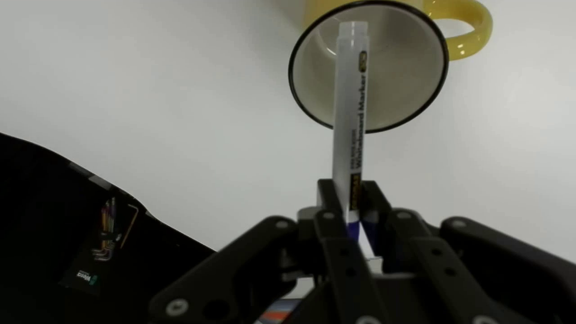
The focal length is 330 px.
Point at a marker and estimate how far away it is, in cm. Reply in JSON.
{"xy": [351, 113], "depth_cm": 15.0}
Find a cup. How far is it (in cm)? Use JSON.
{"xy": [405, 85], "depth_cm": 24.0}
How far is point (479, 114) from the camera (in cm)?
32.6
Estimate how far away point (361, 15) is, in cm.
25.6
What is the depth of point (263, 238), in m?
0.112
